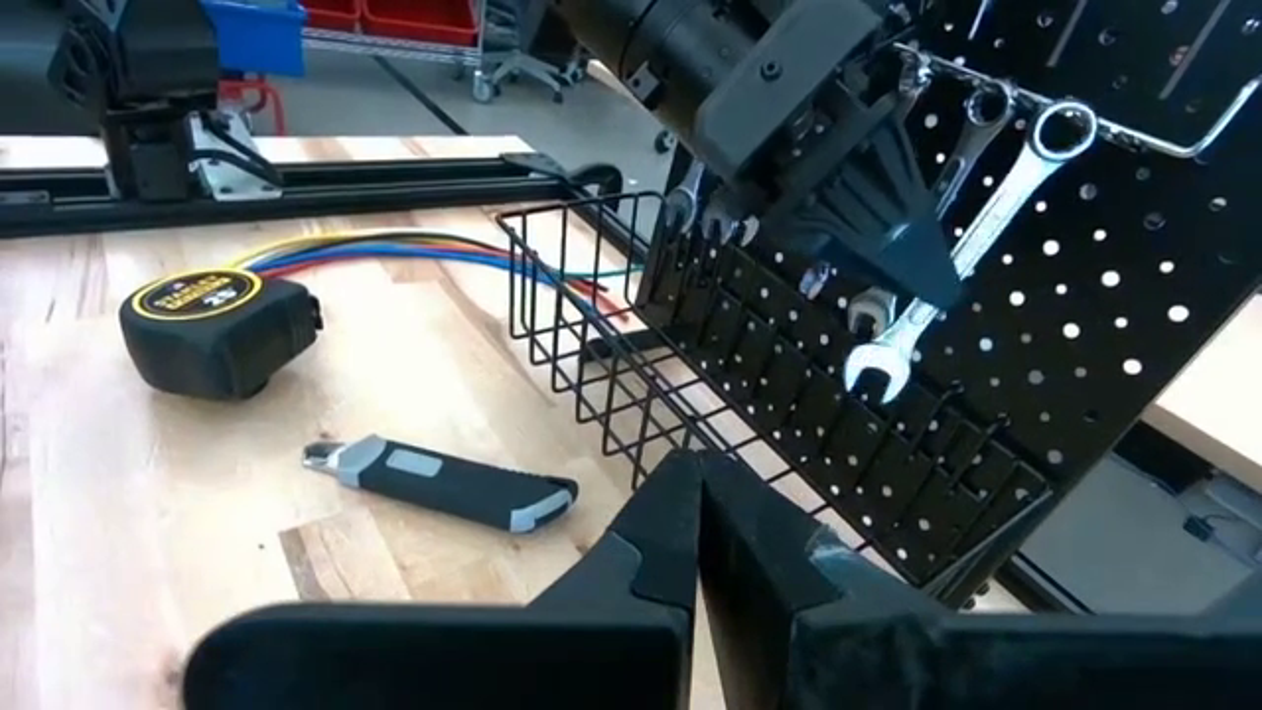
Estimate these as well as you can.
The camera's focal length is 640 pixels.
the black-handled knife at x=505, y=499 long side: 15.1 cm.
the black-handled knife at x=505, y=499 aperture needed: 3.0 cm.
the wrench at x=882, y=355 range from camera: 31.5 cm.
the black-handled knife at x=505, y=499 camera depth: 33.8 cm.
